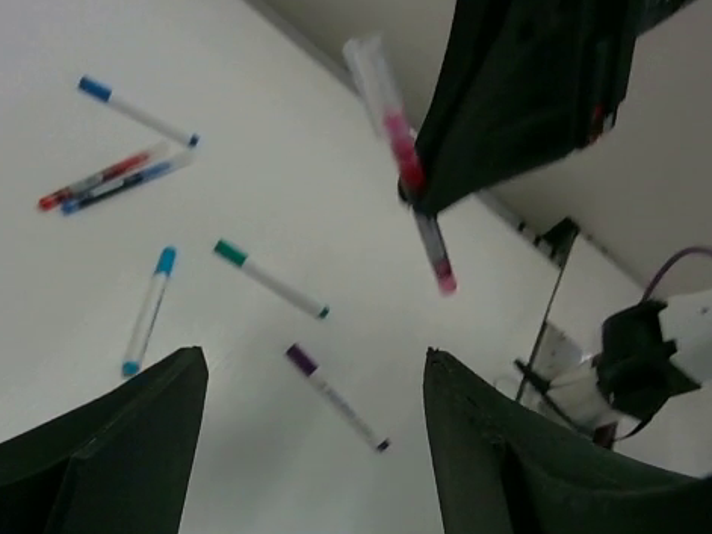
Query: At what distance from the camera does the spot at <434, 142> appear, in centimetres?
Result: It's about 26 centimetres away.
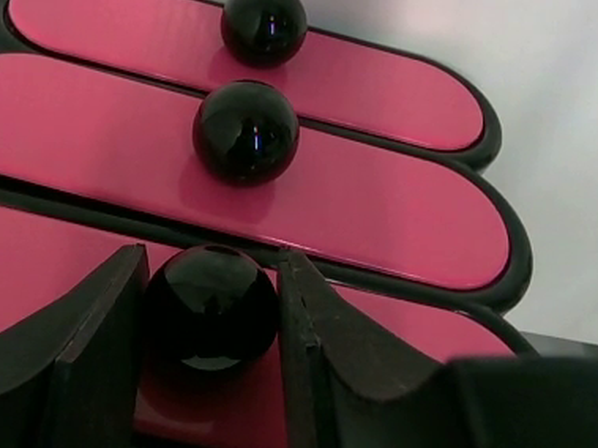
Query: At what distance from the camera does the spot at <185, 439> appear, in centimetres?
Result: It's about 13 centimetres away.
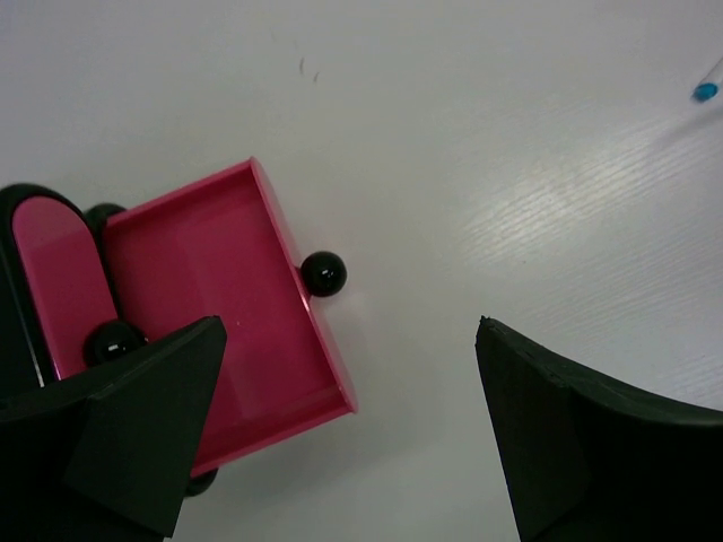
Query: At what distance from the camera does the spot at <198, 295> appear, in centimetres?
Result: It's about 30 centimetres away.
